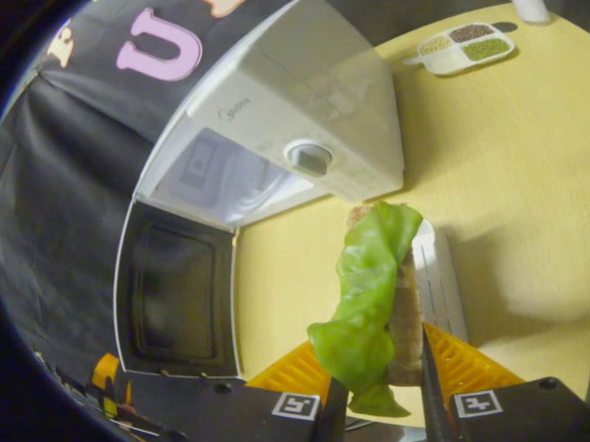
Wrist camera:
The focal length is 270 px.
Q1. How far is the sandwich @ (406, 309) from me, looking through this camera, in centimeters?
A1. Roughly 11.1 centimeters

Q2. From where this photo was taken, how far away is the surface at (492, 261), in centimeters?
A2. Roughly 18.9 centimeters

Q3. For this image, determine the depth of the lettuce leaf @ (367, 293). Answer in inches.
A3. Roughly 4.2 inches

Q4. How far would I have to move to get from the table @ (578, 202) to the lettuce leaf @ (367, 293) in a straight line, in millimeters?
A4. Roughly 223 millimeters

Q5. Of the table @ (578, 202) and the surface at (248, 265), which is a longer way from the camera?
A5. The surface at (248, 265)

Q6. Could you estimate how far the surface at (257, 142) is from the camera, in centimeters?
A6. Roughly 23.6 centimeters

